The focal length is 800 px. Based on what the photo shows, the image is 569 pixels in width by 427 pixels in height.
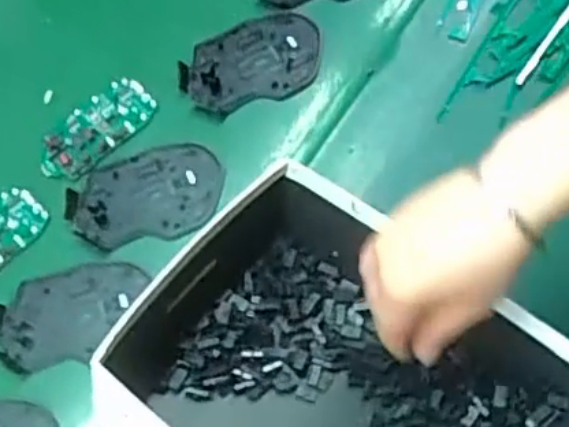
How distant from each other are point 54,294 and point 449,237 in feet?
1.003

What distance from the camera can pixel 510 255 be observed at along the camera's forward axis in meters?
0.395

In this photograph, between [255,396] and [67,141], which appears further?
[67,141]

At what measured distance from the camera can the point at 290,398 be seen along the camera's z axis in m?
0.509

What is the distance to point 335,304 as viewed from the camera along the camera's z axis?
0.546 meters

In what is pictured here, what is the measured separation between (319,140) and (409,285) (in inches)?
9.05

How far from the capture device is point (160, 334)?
0.497 metres

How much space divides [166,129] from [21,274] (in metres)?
0.152

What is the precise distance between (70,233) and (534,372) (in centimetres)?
33.8

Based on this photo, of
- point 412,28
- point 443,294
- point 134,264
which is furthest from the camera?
point 412,28

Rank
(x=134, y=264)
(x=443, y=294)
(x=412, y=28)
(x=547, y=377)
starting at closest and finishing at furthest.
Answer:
(x=443, y=294) < (x=547, y=377) < (x=134, y=264) < (x=412, y=28)

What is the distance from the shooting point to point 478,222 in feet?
1.294

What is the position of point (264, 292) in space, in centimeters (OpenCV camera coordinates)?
(-1.3, 5.3, 53.8)

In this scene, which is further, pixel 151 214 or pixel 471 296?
pixel 151 214

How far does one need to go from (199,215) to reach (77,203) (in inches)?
3.53

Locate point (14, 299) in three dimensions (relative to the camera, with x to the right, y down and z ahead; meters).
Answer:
(-0.191, 0.061, 0.573)

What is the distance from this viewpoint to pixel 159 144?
0.616 m

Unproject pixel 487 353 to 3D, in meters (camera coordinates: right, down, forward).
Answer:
(0.134, 0.092, 0.518)

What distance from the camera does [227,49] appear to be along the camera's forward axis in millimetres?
640

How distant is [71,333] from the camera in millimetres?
566

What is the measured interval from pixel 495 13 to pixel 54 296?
40.0 cm

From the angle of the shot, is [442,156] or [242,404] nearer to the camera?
[242,404]

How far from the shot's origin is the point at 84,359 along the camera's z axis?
22.07 inches
